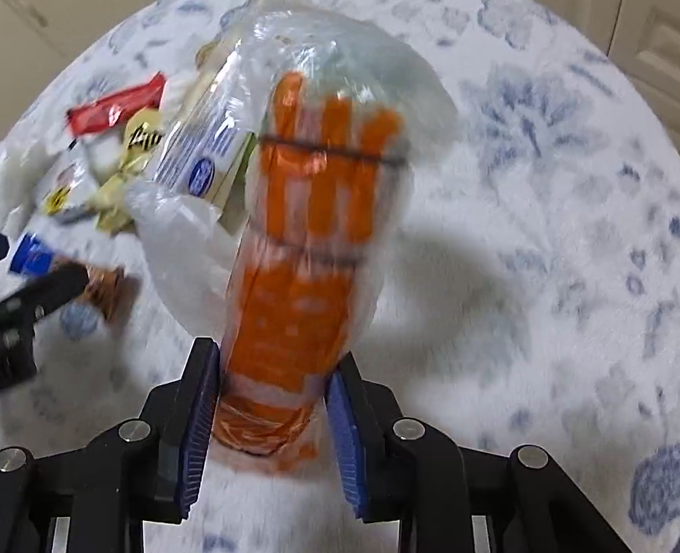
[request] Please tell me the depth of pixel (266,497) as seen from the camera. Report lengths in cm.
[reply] 15.6 centimeters
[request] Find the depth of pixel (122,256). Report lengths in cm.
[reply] 20.9 centimeters
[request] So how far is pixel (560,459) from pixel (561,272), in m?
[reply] 0.073 meters
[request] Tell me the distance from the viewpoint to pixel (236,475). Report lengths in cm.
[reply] 16.1 centimeters
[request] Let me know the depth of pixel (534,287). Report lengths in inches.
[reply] 6.2 inches
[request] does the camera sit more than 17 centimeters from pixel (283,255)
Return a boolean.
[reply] false
